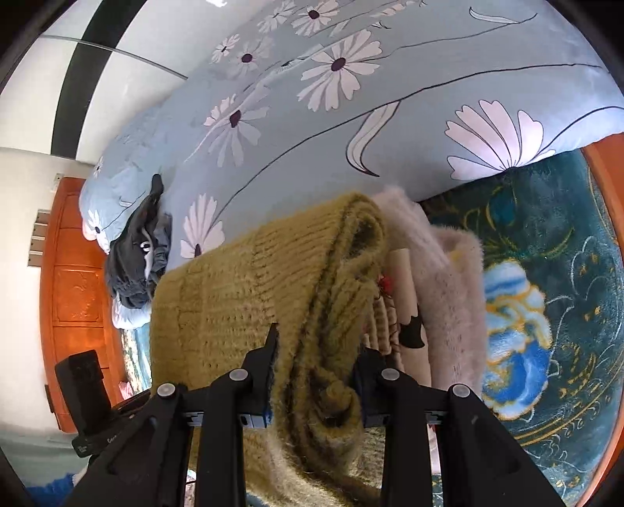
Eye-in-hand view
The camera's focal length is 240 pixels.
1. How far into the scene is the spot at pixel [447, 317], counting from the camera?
12.4 centimetres
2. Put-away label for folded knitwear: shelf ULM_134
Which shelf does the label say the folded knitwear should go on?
Shelf ULM_134
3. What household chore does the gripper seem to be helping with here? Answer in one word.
Laundry
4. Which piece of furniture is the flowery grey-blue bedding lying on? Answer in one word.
Bed
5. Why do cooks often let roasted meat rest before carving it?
Resting helps the meat hold on to its juices when it is cut.
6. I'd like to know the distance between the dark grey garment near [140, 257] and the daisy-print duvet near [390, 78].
63.7 centimetres
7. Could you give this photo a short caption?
Gripper holding a mustard knit by a bed
